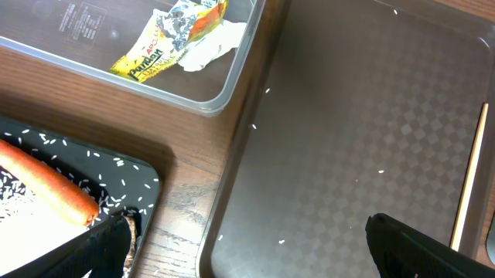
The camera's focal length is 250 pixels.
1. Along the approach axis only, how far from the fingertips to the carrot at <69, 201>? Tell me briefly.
0.119 metres in the pointing direction.
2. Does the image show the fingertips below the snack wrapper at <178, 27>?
Yes.
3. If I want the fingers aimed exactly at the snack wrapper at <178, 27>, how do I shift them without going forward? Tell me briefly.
Move the gripper 0.072 metres left and 0.063 metres up.
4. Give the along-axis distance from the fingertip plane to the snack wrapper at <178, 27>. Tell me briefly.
0.208 metres from the fingertips.
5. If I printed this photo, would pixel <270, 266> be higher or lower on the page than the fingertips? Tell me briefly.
In the photo, pixel <270, 266> appears lower than the fingertips.
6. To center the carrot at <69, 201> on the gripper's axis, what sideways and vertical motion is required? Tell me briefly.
You'd move 0.174 metres left and 0.088 metres down.
